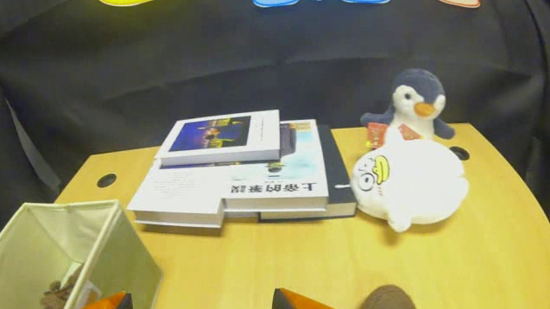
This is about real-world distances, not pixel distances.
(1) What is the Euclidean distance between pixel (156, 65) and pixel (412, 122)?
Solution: 62.2cm.
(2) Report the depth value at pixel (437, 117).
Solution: 47.3cm.
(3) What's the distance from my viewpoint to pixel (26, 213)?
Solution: 29.4cm.
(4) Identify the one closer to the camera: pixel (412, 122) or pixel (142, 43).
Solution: Pixel (412, 122).
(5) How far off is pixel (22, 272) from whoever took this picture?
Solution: 25.7cm.
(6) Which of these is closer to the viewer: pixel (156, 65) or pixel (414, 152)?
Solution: Pixel (414, 152).
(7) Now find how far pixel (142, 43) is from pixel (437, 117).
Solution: 70.8cm.
